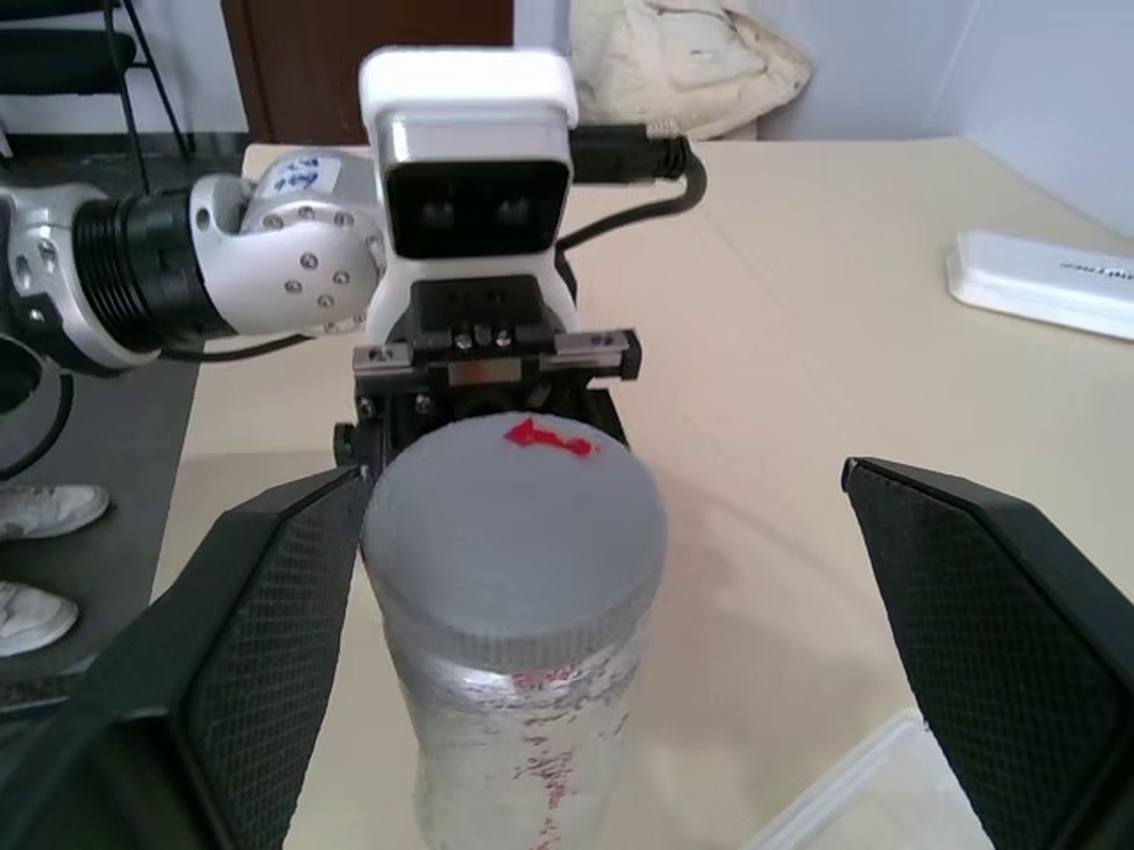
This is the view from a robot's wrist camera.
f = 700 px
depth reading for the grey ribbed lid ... 10.0 cm
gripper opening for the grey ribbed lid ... 4.5 cm
